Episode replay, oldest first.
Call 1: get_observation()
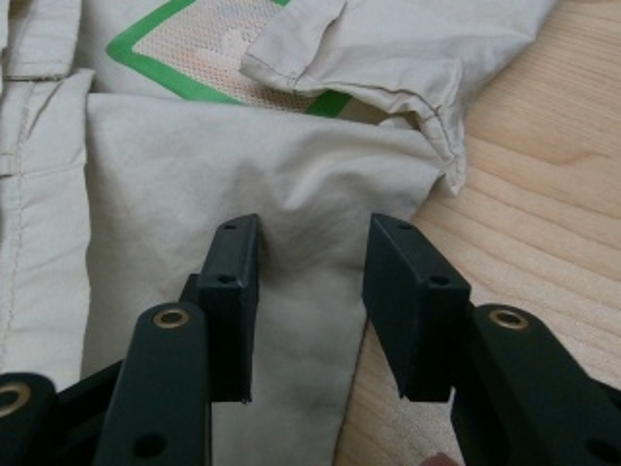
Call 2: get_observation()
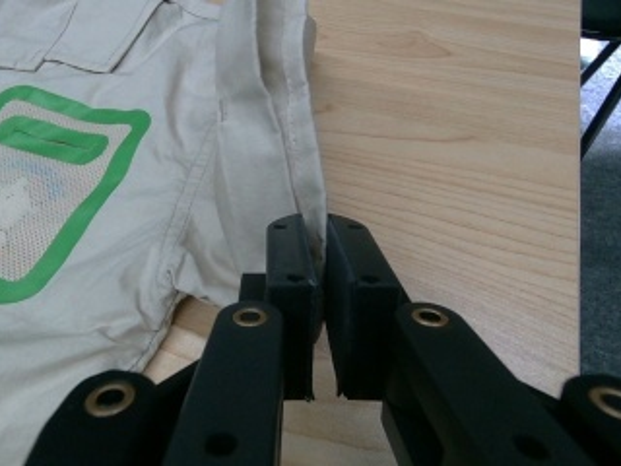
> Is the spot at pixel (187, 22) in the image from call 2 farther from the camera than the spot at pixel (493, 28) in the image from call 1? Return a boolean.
true
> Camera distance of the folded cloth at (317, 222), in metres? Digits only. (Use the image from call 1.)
0.104
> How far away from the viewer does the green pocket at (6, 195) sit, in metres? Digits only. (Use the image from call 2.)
0.174
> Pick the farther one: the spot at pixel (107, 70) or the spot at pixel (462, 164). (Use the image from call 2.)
spot at pixel (107, 70)
